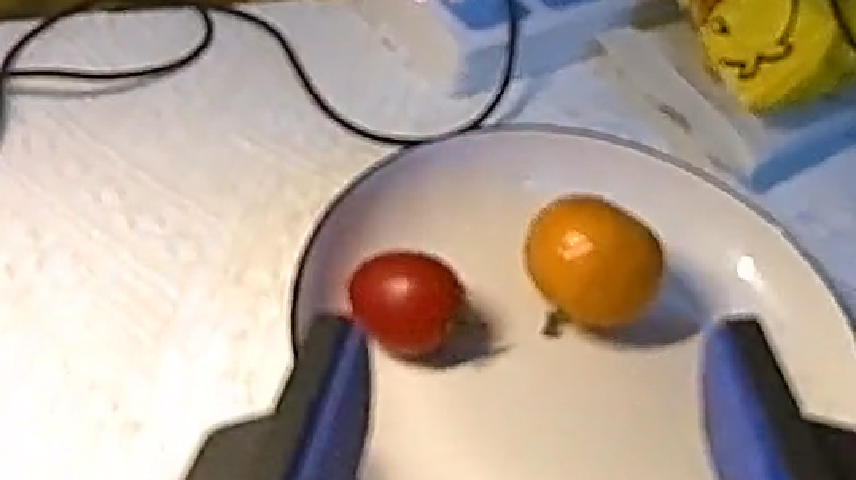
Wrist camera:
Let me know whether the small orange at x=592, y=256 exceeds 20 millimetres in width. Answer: yes
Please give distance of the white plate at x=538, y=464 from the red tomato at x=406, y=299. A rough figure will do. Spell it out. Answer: sixty millimetres
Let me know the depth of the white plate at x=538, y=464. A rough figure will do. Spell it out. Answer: two hundred sixty-four millimetres
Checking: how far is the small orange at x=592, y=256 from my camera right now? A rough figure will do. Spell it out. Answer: two hundred eighty-four millimetres
